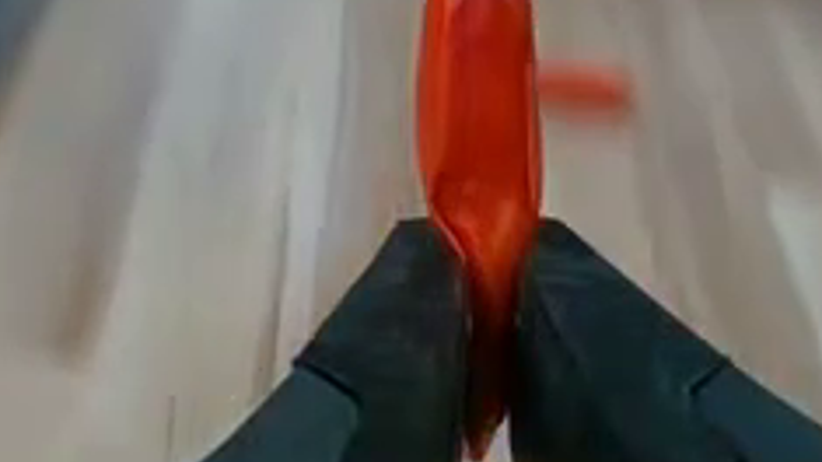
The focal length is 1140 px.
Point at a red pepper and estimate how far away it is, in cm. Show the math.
Location: (473, 92)
Edges: (417, 120), (540, 120)
Size in the image = 540 − 417 = 123 px
Real size ≈ 1.1 cm
Depth = focal length × real size / size in the image = 1140 × 1.1 / 123 = 10.2 cm
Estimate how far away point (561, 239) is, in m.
0.100
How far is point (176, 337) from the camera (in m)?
0.304
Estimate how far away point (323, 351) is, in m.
0.077
